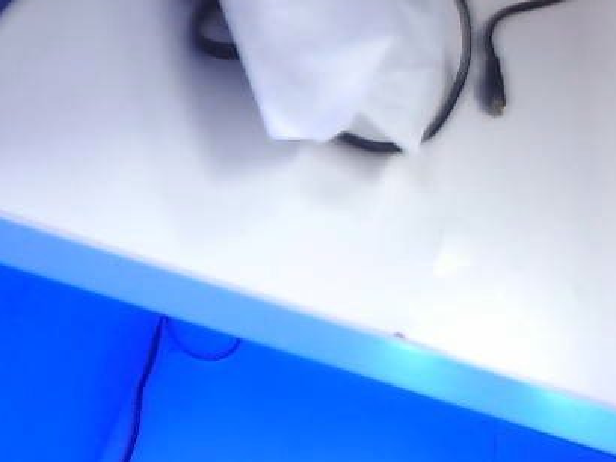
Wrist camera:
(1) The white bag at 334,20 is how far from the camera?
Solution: The white bag at 334,20 appears at a camera distance of 24.5 cm.
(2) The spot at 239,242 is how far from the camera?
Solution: The spot at 239,242 appears at a camera distance of 22.0 cm.
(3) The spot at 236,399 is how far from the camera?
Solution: The spot at 236,399 appears at a camera distance of 93.7 cm.
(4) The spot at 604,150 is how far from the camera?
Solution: The spot at 604,150 appears at a camera distance of 29.8 cm.
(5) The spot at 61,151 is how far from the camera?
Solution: The spot at 61,151 appears at a camera distance of 22.6 cm.
